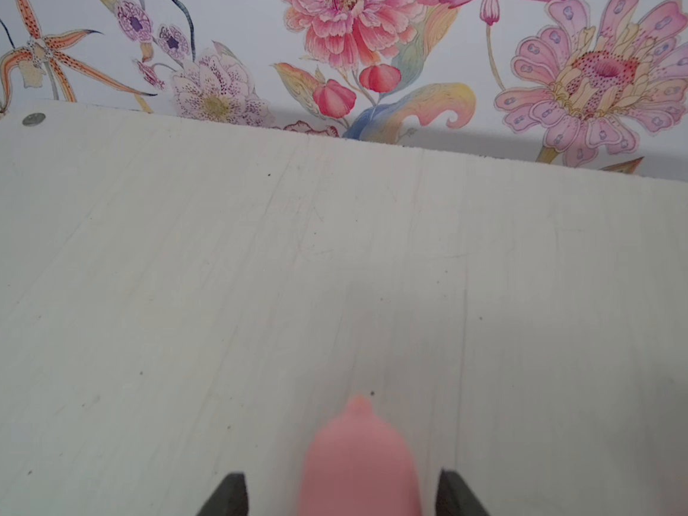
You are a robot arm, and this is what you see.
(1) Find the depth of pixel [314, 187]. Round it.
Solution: 7 inches.
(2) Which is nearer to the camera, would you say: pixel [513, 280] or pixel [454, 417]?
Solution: Pixel [454, 417].
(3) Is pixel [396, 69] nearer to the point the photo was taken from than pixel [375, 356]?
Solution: No.
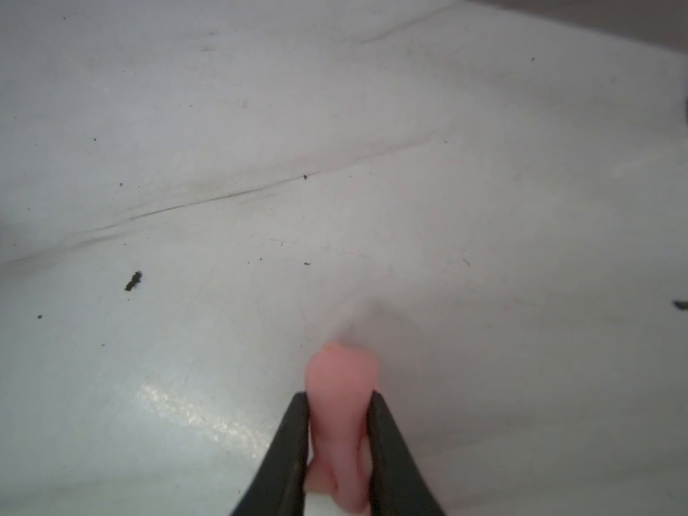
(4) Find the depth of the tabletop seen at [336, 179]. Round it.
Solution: 5 inches.
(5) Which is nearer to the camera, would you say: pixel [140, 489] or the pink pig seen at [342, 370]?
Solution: The pink pig seen at [342, 370].
